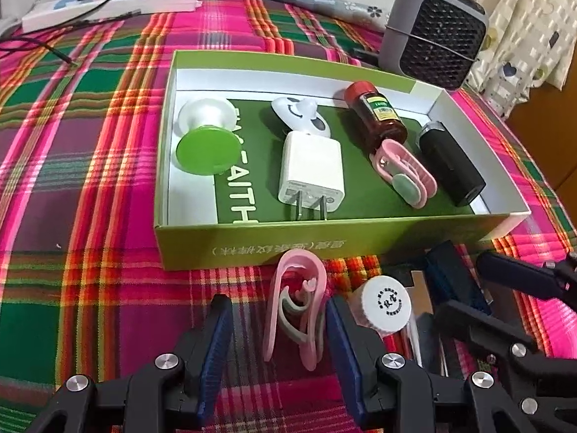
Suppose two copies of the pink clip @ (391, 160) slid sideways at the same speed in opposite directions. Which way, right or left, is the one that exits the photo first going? right
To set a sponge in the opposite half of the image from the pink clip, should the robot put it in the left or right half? left
